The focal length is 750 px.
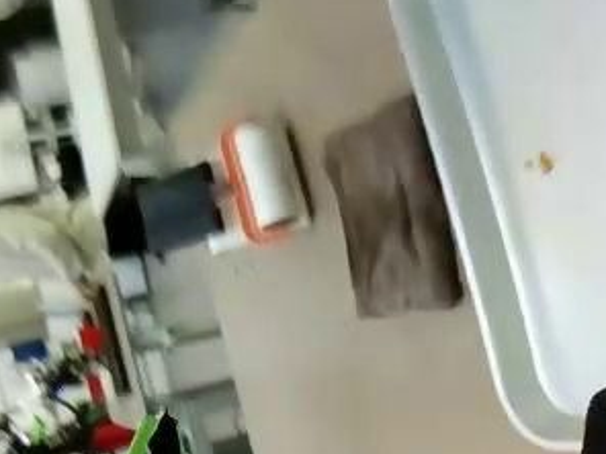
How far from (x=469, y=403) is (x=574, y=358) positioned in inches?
5.33

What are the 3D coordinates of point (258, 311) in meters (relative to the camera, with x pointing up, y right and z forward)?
(-0.113, -0.057, 0.985)

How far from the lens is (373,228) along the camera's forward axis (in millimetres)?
633

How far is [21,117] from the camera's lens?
15.167ft

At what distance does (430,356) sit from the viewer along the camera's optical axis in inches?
23.62

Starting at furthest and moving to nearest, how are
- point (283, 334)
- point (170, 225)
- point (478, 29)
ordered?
point (283, 334)
point (170, 225)
point (478, 29)

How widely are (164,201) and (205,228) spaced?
5.3 cm

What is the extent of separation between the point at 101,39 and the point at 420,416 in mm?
1551

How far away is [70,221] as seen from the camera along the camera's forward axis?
2.42 meters

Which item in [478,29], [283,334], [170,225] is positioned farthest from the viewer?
[283,334]

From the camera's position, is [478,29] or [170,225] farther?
[170,225]

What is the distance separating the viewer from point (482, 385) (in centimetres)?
53.9

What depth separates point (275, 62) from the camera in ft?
2.52

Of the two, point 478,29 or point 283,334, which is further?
point 283,334

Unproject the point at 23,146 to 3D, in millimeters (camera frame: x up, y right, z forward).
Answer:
(525, -1814, 4614)

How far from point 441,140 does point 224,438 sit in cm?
205.2

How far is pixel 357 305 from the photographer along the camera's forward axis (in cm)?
67.2

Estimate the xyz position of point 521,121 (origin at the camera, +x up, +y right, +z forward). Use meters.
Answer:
(0.064, 0.135, 0.446)

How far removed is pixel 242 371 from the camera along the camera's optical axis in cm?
110.7

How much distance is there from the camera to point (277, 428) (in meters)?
1.01

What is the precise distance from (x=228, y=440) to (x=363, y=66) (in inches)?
78.23

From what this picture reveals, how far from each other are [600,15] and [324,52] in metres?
0.34
